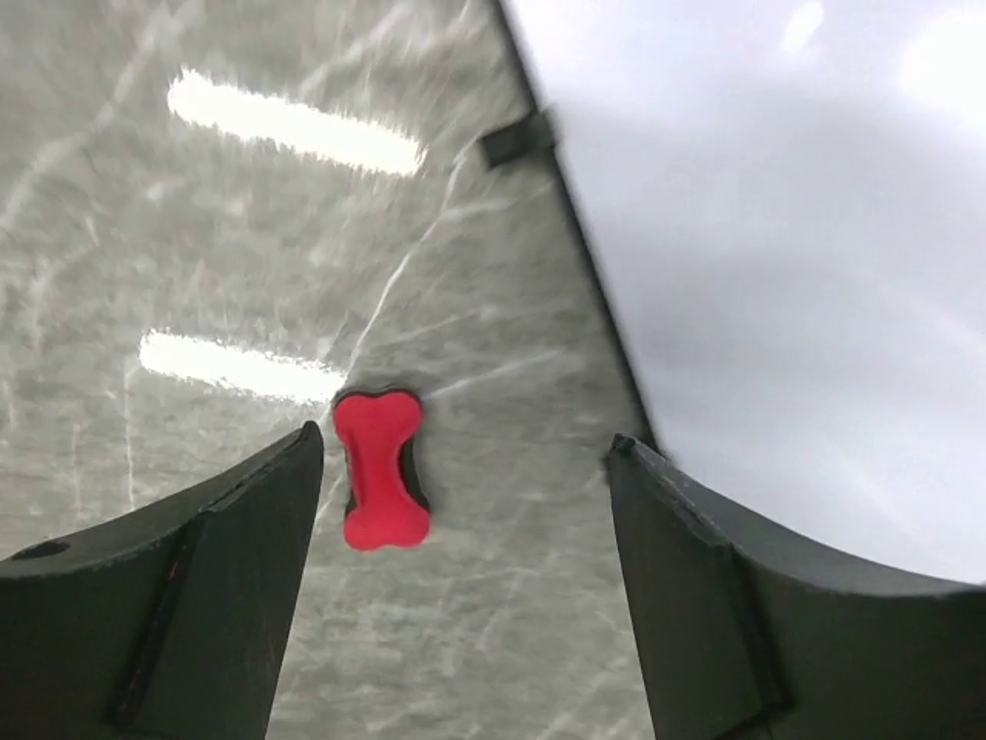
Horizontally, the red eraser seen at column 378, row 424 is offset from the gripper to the left.
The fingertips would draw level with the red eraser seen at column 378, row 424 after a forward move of 6.0 cm.
